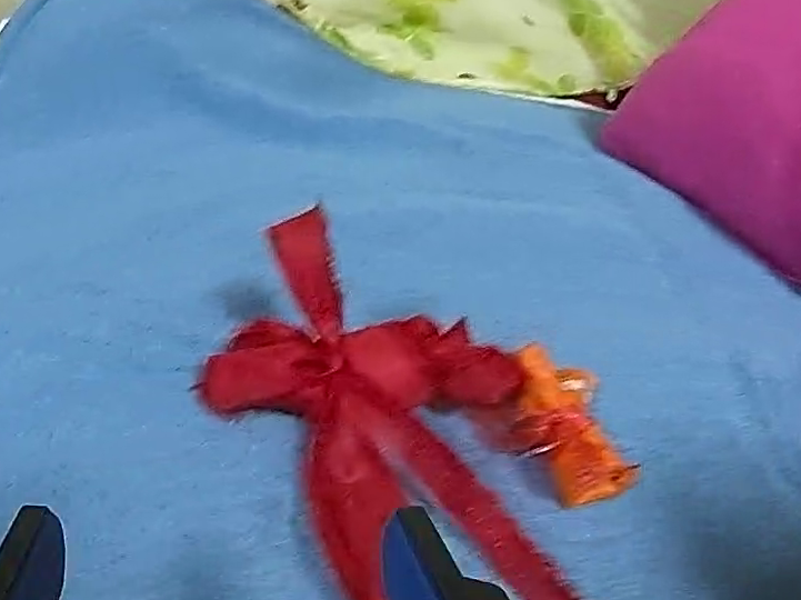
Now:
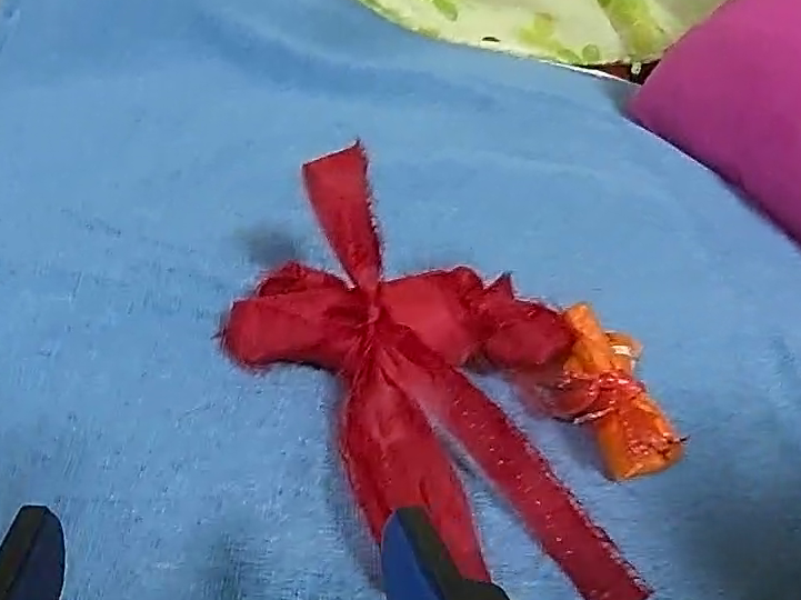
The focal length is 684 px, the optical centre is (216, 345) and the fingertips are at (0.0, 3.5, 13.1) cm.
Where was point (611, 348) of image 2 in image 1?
[562, 384]
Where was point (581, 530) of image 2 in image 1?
[530, 556]
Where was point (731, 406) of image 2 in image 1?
[691, 430]
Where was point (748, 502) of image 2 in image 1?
[705, 521]
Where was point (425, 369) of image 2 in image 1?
[384, 413]
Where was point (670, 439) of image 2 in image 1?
[618, 467]
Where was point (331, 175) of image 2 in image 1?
[293, 237]
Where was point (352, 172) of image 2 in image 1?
[313, 234]
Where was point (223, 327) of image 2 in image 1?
[199, 380]
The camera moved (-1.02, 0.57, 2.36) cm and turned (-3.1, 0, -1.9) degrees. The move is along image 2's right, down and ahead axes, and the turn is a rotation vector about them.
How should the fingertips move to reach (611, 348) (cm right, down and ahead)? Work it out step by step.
Same point in image 1: (562, 384)
Lens distortion: too large to triangulate
Depth ≈ 23.5 cm
Right of the camera ≈ 15.4 cm
Down from the camera ≈ 0.1 cm
From the fingertips = (right, down, depth) − fingertips = (15.4, 0.1, 23.5) − (0.0, 3.5, 13.1) = (15.4, -3.4, 10.4) cm
Would closing now pinch that exact spot? no
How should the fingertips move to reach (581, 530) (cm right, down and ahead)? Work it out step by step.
Same point in image 1: (530, 556)
Lens distortion: too large to triangulate
Depth ≈ 18.9 cm
Right of the camera ≈ 11.6 cm
Down from the camera ≈ 5.9 cm
From the fingertips = (right, down, depth) − fingertips = (11.6, 5.9, 18.9) − (0.0, 3.5, 13.1) = (11.6, 2.4, 5.8) cm
Would closing now pinch that exact spot? no
